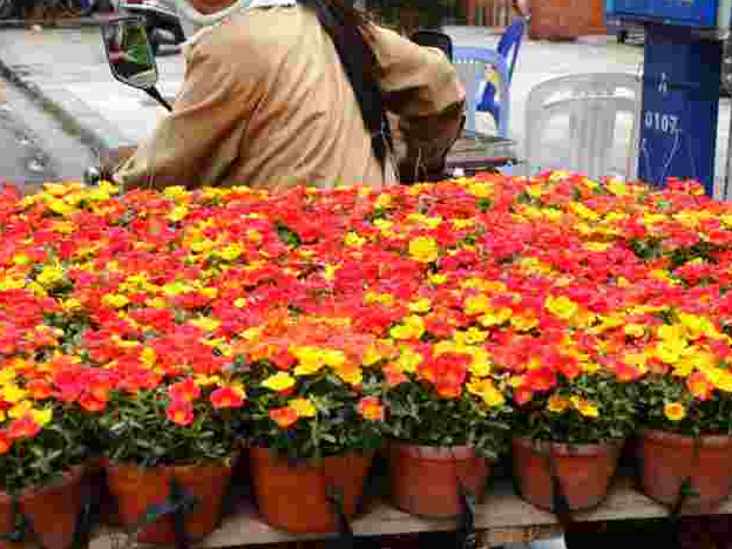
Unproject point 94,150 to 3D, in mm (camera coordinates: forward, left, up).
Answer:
(11686, 2134, 976)

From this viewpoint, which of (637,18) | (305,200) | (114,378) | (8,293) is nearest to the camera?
(114,378)

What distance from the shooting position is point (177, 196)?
357 centimetres

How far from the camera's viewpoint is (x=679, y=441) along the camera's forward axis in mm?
2465

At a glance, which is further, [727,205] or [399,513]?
[727,205]

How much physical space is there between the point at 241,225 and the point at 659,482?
1.21 m

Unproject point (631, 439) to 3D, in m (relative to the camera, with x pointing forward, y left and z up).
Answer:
(2.58, -0.47, -0.29)

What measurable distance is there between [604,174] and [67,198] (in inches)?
164

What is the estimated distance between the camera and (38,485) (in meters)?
2.31

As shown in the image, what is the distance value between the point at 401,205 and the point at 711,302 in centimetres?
96

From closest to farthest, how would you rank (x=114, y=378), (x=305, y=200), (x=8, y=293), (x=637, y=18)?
(x=114, y=378)
(x=8, y=293)
(x=305, y=200)
(x=637, y=18)

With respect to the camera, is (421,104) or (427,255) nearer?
(427,255)

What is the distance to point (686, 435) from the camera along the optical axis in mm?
2464

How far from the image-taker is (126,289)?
2908 mm

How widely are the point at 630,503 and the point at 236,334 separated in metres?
0.76

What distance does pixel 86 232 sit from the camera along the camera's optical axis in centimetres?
339

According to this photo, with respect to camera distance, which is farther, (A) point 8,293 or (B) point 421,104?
(B) point 421,104

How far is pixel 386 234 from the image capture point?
3297mm

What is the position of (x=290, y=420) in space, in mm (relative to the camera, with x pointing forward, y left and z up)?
(2318, 118, -229)

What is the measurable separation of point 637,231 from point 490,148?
10.2 ft

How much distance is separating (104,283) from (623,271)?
3.54 feet

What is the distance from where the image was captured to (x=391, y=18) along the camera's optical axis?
7.31 metres

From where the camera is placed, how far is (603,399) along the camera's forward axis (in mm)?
2456
